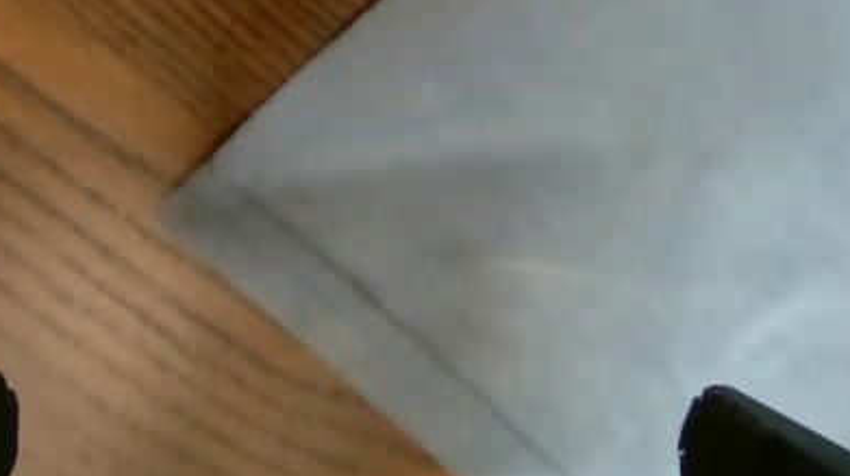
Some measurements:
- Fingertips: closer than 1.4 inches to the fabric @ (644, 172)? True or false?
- False
